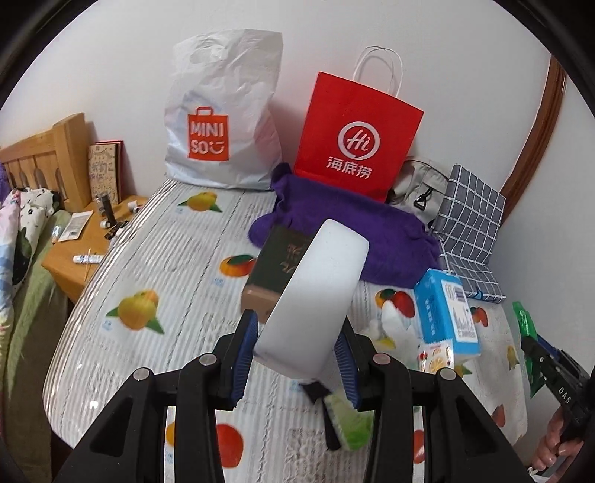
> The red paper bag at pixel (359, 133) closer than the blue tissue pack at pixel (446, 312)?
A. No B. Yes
A
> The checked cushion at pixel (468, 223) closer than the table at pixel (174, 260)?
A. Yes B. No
B
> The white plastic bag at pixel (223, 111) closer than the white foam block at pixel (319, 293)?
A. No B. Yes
A
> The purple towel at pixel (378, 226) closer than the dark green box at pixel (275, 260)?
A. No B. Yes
A
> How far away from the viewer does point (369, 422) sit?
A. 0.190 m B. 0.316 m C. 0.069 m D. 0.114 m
A
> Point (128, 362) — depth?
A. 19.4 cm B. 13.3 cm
A
